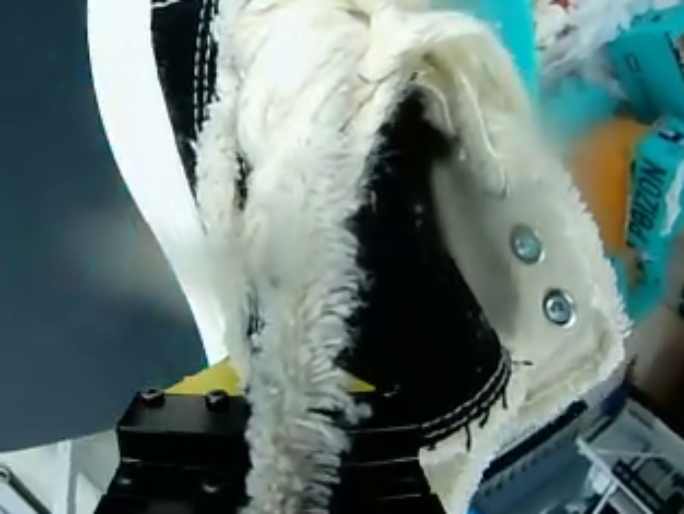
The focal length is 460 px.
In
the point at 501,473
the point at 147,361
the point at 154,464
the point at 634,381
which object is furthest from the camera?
the point at 634,381

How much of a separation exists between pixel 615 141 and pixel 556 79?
27.9cm

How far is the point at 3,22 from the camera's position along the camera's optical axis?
10.48 inches

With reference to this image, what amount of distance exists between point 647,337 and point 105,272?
10.352 ft

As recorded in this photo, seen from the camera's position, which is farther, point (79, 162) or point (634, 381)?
point (634, 381)

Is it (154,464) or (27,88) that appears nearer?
(154,464)

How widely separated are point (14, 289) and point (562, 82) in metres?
1.506

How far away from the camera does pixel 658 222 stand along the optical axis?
3.502 ft

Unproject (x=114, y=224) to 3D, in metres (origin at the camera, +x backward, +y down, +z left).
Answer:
(-0.385, -0.026, 0.206)

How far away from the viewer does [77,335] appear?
16.46 inches

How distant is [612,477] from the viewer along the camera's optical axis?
8.024 ft

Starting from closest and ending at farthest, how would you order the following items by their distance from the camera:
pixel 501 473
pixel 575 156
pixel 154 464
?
1. pixel 154 464
2. pixel 501 473
3. pixel 575 156

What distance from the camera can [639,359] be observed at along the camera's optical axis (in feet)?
8.560

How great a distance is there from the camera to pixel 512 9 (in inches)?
11.48

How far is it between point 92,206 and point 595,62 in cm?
151.6

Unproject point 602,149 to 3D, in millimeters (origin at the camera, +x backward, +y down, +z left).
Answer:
(-1221, -286, -802)

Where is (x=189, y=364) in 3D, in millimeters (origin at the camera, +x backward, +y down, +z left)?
(-484, 123, 165)

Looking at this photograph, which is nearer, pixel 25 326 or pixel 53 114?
pixel 53 114

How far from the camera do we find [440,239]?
109 mm

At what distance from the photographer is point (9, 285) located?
366 mm

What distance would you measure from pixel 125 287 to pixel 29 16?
26.9cm

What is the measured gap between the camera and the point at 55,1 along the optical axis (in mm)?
279

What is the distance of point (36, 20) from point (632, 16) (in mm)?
1635
